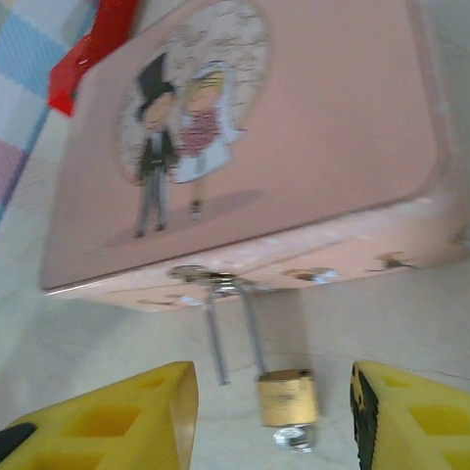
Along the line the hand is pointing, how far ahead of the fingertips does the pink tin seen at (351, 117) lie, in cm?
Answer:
8.3
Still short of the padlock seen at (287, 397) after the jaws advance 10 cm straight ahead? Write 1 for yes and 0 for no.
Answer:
0
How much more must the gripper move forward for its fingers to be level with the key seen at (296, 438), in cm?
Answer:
7.0
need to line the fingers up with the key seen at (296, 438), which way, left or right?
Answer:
right
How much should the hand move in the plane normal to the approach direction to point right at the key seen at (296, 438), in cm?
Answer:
1.4 right, 11.7 down
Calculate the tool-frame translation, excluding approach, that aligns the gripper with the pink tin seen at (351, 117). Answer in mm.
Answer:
30 right, 48 up
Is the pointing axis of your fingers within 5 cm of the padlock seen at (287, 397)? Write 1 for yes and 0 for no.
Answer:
0
